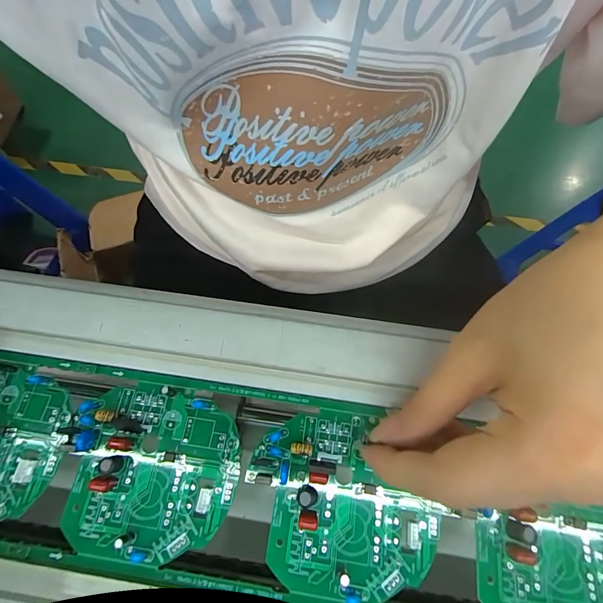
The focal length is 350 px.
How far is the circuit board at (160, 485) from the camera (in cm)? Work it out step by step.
Edges: (152, 384), (152, 567)
Real size: about 9.6 cm
Size in pixels = 567 - 384 = 183 px
Distance from the camera = focal length * real size / size in pixels = 350 * 9.6 / 183 = 18.4 cm
